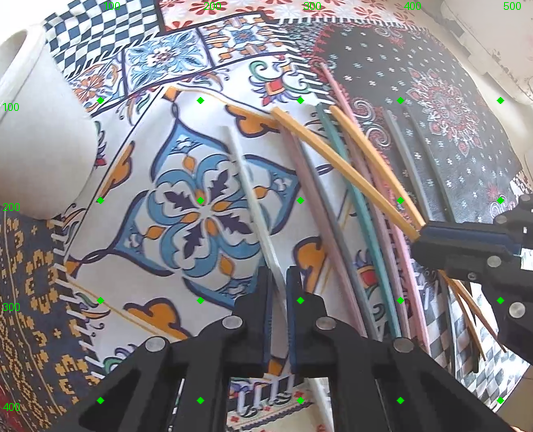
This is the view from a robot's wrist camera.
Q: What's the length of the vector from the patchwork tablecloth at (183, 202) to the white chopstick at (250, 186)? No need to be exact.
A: 4 cm
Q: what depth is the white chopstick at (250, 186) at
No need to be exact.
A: 14 cm
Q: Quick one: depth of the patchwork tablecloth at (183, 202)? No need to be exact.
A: 13 cm
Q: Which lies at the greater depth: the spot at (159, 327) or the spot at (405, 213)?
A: The spot at (405, 213)
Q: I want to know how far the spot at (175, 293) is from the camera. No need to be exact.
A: 12 cm
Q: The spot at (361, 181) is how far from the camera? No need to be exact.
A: 13 cm
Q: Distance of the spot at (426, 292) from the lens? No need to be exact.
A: 14 cm
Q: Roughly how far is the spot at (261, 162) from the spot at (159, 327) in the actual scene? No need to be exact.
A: 11 cm
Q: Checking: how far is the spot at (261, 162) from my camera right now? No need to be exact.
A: 15 cm
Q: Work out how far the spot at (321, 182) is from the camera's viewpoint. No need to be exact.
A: 15 cm
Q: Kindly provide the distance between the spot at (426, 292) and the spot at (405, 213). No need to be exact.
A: 6 cm
